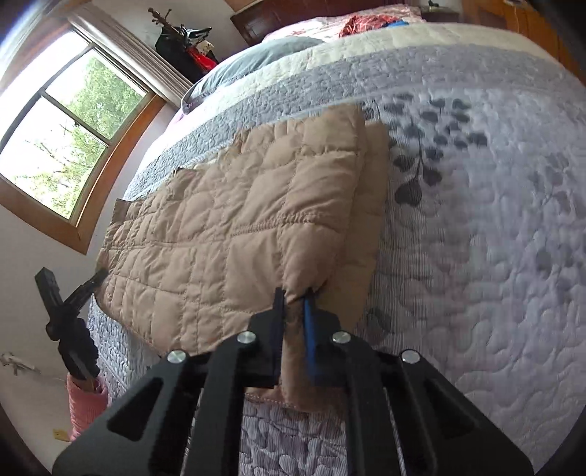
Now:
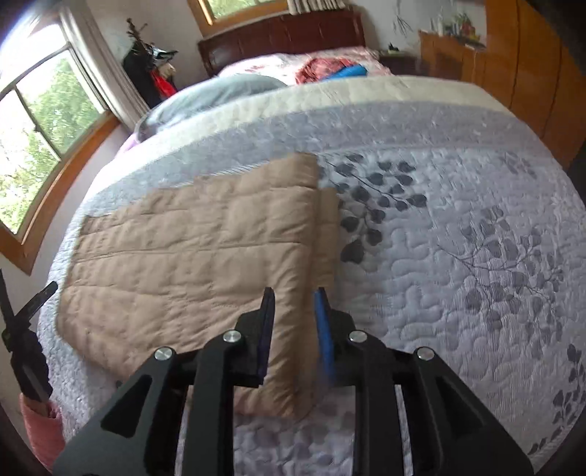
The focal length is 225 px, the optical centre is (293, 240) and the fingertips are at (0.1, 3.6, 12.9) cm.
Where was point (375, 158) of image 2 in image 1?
[426, 97]
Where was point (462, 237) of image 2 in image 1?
[529, 183]
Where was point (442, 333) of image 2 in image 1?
[508, 298]
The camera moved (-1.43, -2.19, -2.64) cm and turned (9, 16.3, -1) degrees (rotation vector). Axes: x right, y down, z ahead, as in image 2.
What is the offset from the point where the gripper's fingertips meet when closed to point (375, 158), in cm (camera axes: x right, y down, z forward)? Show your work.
Same point in image 1: (426, 97)
Lens distortion: too large to triangulate
Depth: about 28.0 cm
Right of the camera: about 11.3 cm
Down from the camera: about -11.3 cm
From the fingertips = (right, down, depth) - fingertips = (11.3, -11.3, 28.0) - (0.1, 3.6, 12.9) = (11.2, -14.9, 15.1) cm
If I closed now, would that point be between the fingertips? no
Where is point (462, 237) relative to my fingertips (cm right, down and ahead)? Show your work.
Same point in image 1: (529, 183)
Lens distortion: too large to triangulate
Depth: about 19.4 cm
Right of the camera: about 18.3 cm
Down from the camera: about -0.3 cm
From the fingertips = (right, down, depth) - fingertips = (18.3, -0.3, 19.4) - (0.1, 3.6, 12.9) = (18.2, -3.9, 6.5) cm
If I closed now, would that point be between the fingertips? no
